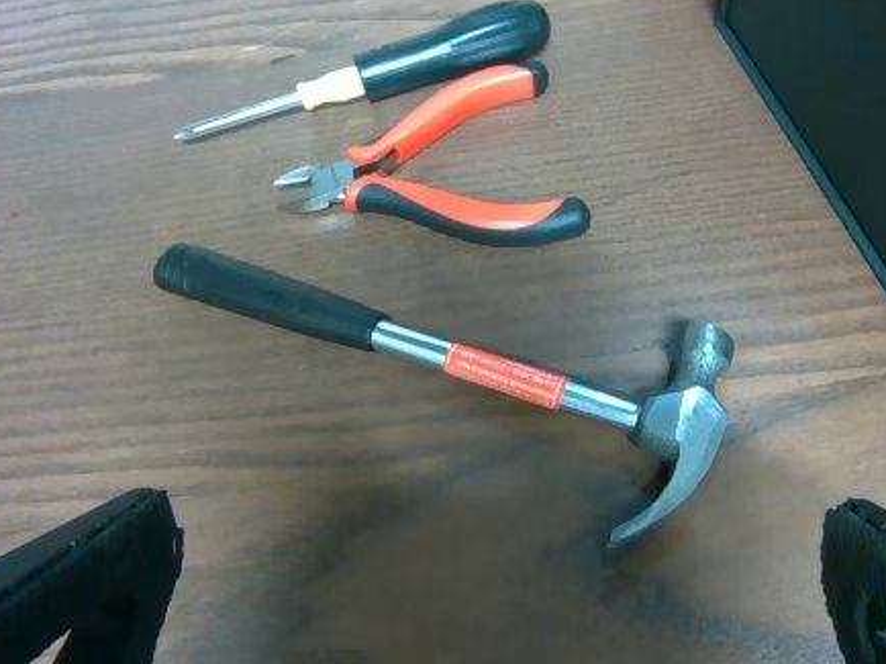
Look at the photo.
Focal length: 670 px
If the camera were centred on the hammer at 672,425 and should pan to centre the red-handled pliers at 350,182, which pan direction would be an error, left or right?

Right.

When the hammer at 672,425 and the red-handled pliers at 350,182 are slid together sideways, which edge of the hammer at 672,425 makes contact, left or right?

Left.

